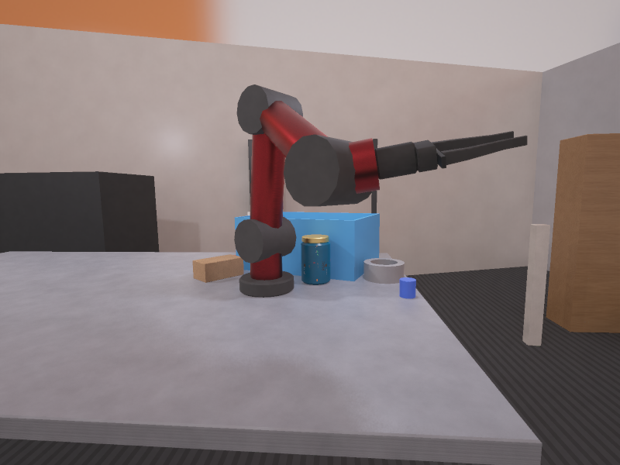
Judging from the image, how far is the box @ column 218, row 267 from the cylinder @ column 408, row 287? About 20.6in
How far away from the viewer does the cylinder @ column 408, row 287 sit? About 30.2in
I need to know if the box @ column 218, row 267 is closer than 50in to the camera. True or false? True
Kindly provide the distance between the spot at pixel column 57, row 378 and the jar @ column 315, row 260. About 22.5in
